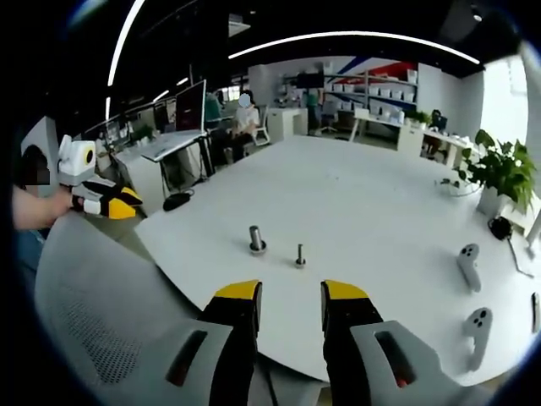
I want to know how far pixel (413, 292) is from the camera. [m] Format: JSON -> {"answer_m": 0.24}
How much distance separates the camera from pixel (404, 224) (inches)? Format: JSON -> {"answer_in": 16}
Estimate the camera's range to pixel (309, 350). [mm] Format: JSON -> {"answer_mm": 195}
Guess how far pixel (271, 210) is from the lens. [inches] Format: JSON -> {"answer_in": 20}
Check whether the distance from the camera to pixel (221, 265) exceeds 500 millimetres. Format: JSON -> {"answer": false}
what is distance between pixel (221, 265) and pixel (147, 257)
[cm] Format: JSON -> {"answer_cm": 22}
